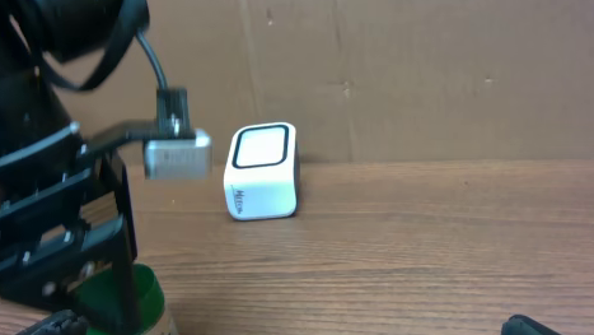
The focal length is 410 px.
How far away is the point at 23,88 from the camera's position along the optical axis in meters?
0.22

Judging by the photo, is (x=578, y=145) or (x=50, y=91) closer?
(x=50, y=91)

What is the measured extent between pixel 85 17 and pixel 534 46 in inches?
19.81

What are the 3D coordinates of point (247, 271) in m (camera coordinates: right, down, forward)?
(-0.051, 0.109, 0.428)

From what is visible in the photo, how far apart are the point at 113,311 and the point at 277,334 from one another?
5.73 inches

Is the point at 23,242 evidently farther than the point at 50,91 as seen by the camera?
No

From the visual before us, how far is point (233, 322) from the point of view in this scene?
363mm

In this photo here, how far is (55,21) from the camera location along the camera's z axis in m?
0.22

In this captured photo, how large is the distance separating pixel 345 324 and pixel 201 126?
1.574 feet

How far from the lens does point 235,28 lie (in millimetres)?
628

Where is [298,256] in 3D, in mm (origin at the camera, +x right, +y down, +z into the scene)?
(2, 96, 441)

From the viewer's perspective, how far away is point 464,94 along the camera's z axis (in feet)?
1.84

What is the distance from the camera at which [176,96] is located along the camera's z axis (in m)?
0.27

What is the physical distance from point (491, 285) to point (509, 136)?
28.3cm

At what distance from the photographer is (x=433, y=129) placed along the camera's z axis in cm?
59.3

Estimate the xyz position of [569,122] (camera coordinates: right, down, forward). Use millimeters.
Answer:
(356, -58, 532)

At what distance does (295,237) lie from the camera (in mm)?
476

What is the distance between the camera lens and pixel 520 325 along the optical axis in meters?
0.09

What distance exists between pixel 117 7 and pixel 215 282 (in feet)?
0.91

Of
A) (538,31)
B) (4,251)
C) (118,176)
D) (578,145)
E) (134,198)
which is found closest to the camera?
(4,251)

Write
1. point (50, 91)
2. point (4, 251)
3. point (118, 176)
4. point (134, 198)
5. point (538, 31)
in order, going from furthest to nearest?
point (134, 198)
point (538, 31)
point (118, 176)
point (50, 91)
point (4, 251)

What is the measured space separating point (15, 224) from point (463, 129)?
0.54 meters
